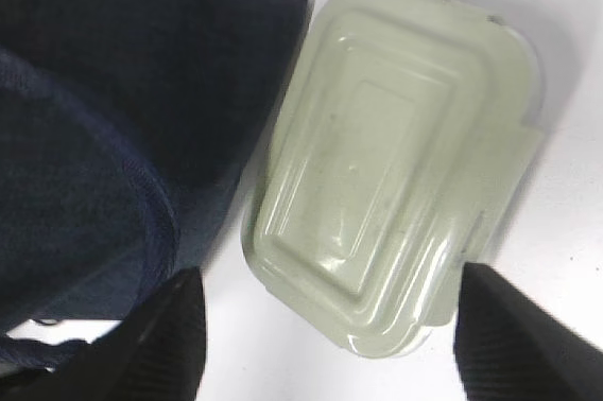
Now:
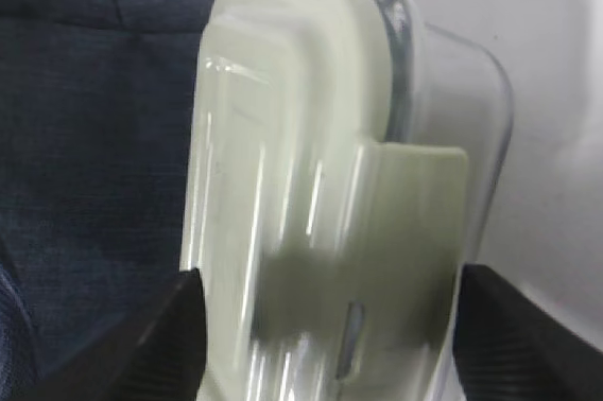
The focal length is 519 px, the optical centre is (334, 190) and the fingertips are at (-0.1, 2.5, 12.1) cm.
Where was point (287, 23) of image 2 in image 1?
[468, 46]
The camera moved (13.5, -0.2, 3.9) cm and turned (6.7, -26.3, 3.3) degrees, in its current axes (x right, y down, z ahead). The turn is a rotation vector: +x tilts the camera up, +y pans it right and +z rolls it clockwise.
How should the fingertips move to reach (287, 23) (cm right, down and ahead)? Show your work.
In image 1: (468, 46)
Lens distortion: small
Corrected for the turn = (468, 46) rotated by (-6.7, 26.3, -3.3) degrees = (761, 64)
Parallax in x = 761 − 287 = 474 px
Pixels from centre = 761 − 334 = 427 px
Depth = (focal length × move right − pixels from centre × move ahead) ÷ parallax = (519 × 13.5 − 427 × 3.9) ÷ 474 = (7006.5 − 1665.3) ÷ 474 = 5341.2 ÷ 474 = 11.3 cm
Right of the camera = (x − centre x) × depth ÷ focal length = (287 − 334) × 11.3 ÷ 519 = -1.0 cm
Down from the camera = (y − centre y) × depth ÷ focal length = (23 − 190) × 11.3 ÷ 519 = -3.6 cm
Offset = (right, down, depth) − fingertips = (-1.0, -3.6, 11.3) − (-0.1, 2.5, 12.1) = (-0.9, -6.1, -0.8) cm
Between the fingers? no
